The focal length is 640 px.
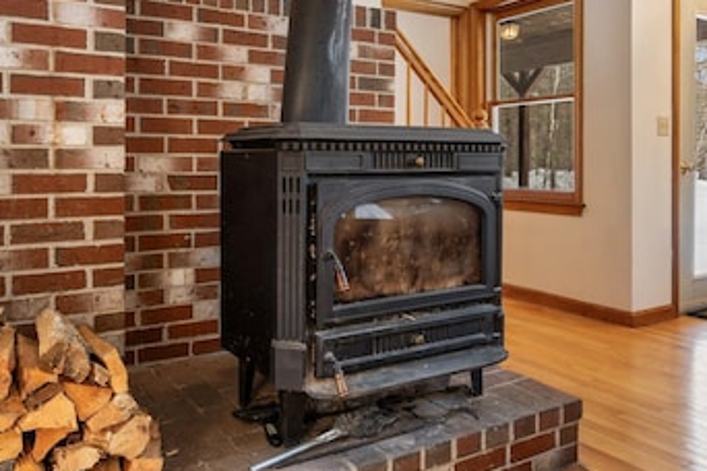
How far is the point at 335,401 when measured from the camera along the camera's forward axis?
1800 millimetres

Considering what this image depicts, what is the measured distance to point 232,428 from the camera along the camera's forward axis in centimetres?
169

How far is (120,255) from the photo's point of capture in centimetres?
172

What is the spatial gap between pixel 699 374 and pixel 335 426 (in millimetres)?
1845

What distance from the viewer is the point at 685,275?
3.87 metres

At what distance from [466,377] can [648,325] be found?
76.3 inches

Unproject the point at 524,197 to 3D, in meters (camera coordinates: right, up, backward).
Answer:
(1.09, 0.26, -4.16)

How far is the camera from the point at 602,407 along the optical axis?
2.42 m

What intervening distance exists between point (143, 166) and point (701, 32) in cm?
347

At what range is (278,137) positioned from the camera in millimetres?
1530

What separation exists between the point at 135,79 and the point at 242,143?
0.59 m

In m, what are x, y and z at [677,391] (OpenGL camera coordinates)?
(1.23, -0.58, -2.61)

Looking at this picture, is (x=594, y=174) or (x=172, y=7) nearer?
(x=172, y=7)

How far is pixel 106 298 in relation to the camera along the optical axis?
67.4 inches

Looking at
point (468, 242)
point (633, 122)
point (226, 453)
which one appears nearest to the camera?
point (226, 453)

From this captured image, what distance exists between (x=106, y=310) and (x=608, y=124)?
2.97 meters

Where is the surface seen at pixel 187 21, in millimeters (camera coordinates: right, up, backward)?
(-580, 745, -2111)

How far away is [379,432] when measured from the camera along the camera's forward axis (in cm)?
170

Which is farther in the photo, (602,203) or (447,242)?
(602,203)

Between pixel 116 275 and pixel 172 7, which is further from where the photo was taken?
pixel 172 7

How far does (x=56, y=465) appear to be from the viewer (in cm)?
127

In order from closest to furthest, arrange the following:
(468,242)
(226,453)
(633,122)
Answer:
(226,453) < (468,242) < (633,122)

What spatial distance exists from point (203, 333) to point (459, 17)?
123 inches
